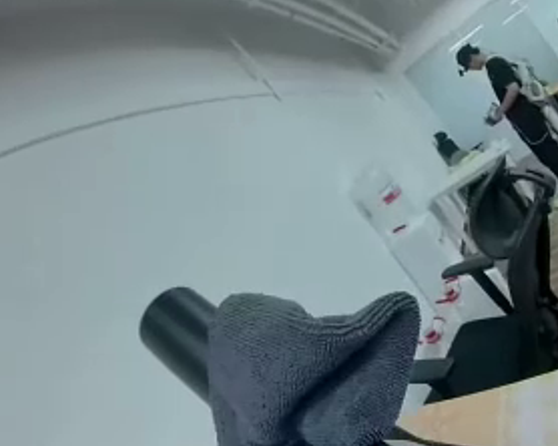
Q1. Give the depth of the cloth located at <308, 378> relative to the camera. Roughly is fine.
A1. 0.09 m

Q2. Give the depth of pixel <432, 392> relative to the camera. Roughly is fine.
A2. 0.98 m

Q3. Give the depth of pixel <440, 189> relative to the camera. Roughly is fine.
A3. 3.13 m

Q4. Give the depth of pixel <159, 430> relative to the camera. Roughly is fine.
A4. 0.70 m

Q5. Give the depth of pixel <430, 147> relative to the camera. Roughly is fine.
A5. 4.42 m

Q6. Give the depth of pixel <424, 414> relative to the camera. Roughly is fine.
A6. 0.56 m

